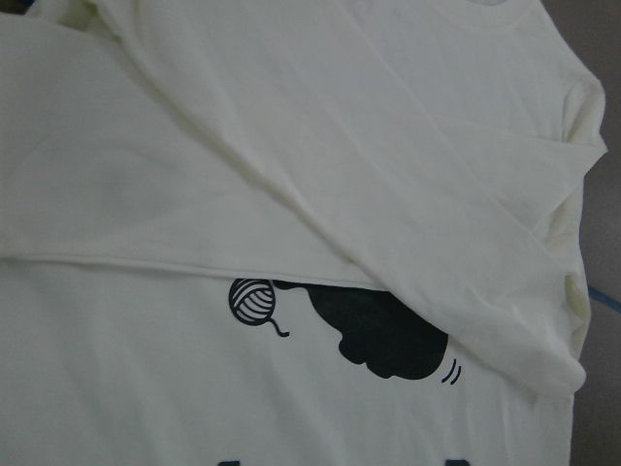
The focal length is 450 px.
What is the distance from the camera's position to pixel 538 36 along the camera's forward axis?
0.437 meters

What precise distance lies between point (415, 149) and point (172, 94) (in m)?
0.179

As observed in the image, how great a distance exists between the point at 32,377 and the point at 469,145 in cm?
33.4

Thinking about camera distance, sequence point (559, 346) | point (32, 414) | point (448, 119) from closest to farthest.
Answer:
1. point (32, 414)
2. point (448, 119)
3. point (559, 346)

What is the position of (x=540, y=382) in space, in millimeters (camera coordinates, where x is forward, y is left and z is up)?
(381, -194, -124)

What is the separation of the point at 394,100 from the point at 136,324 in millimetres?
233

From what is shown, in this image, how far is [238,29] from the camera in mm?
274

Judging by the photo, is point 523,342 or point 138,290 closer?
point 138,290

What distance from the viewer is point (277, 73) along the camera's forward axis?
285mm

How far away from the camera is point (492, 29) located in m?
0.401

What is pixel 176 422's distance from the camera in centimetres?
23.8

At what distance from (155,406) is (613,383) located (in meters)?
0.450

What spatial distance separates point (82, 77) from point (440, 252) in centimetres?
25.6

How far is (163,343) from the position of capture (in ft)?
0.781

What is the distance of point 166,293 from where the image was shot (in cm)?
24.1

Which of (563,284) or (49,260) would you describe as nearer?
(49,260)

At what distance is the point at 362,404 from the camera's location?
298mm

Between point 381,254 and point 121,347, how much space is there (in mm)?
172

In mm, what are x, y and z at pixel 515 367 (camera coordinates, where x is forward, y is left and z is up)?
(371, -168, -108)

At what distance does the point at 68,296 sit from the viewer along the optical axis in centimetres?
21.8

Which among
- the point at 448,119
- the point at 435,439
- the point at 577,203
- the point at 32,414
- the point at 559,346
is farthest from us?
the point at 577,203

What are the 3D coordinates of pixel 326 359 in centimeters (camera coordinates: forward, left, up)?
(28.7, -1.0, -7.9)

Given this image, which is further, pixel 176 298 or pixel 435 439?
pixel 435 439
